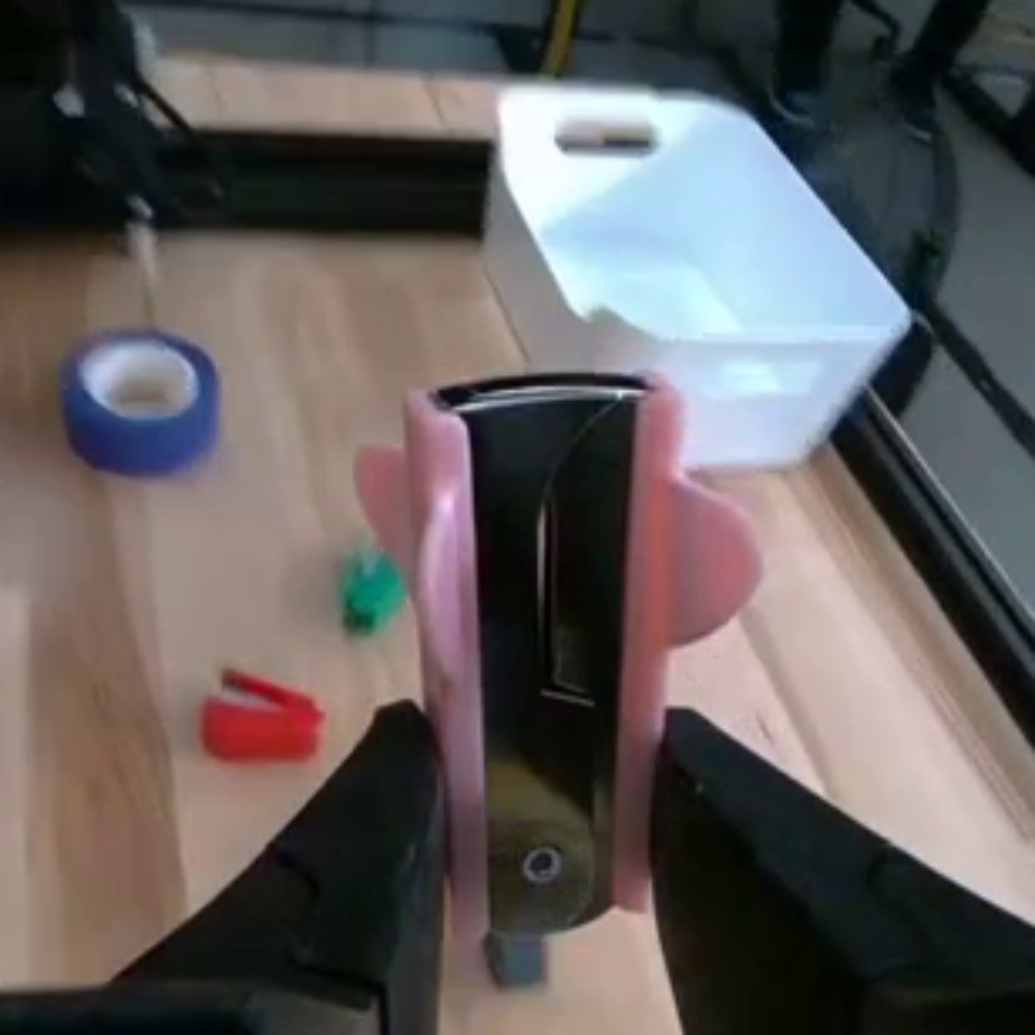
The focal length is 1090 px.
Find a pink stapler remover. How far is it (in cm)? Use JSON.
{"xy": [579, 562], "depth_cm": 9.2}
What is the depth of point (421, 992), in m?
0.08
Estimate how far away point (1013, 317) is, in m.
2.29
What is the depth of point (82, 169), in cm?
50.6
